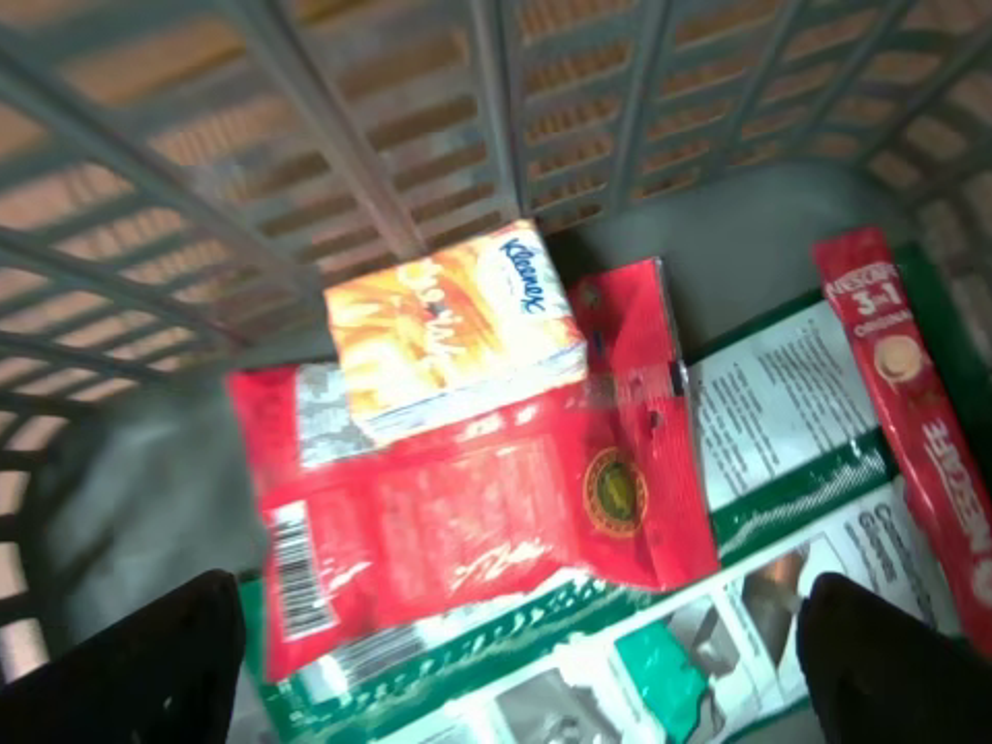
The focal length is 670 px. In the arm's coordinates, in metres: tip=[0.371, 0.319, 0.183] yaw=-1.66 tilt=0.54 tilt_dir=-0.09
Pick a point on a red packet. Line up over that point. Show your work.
Red packet: pixel (949, 499)
Going straight down, the gripper lands at: (510, 509)
Error right in the image ≈ 0.158 m
Error up in the image ≈ 0.002 m
Image right, in the arm's axes = (cos(yaw), sin(yaw)) = (cos(-1.66), sin(-1.66)) = (-0.089, -0.996)
Image up, in the arm's axes = (-sin(yaw), cos(yaw)) = (0.996, -0.089)
Move = error right · image right + error up · image up = 0.158 · (-0.089, -0.996) + 0.002 · (0.996, -0.089) = (-0.012, -0.158) m
Target = tip + move = (0.371, 0.319) + (-0.012, -0.158) = (0.359, 0.161) m
Distance to move = √((-0.012)² + (-0.158)²) = 0.158 m
Lined up before the move (within 0.02 m)? 0.158 ≥ 0.02, so no
